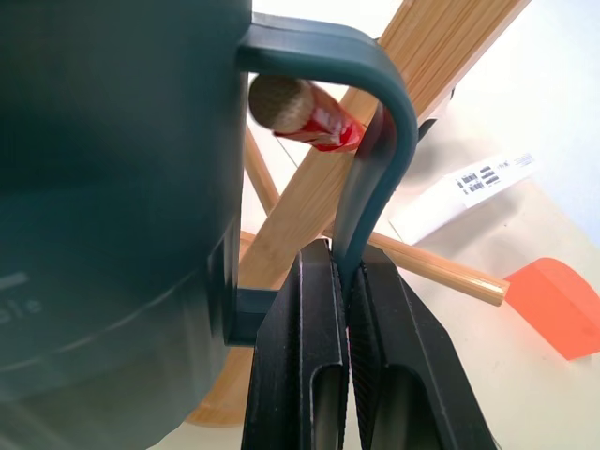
Which of the two, the spot at pixel column 198, row 378 or the red-marked peg at column 297, row 110, is further from the camera?
A) the red-marked peg at column 297, row 110 B) the spot at pixel column 198, row 378
B) the spot at pixel column 198, row 378

So how far is the spot at pixel column 307, row 228 from the spot at pixel column 310, row 38?
A) 3.1 cm B) 9.2 cm C) 5.3 cm
B) 9.2 cm

Measure the straight-line distance from the spot at pixel column 436, row 329 to the red-marked peg at column 297, row 110.
A) 3.3 cm B) 9.5 cm C) 4.7 cm D) 6.7 cm
C) 4.7 cm

Could you check if the spot at pixel column 310, row 38 is closer to the camera than 9 cm?
A) No B) Yes
B) Yes

farther from camera: the spot at pixel column 330, row 315 or the spot at pixel column 512, row 168?
A) the spot at pixel column 512, row 168 B) the spot at pixel column 330, row 315
A) the spot at pixel column 512, row 168

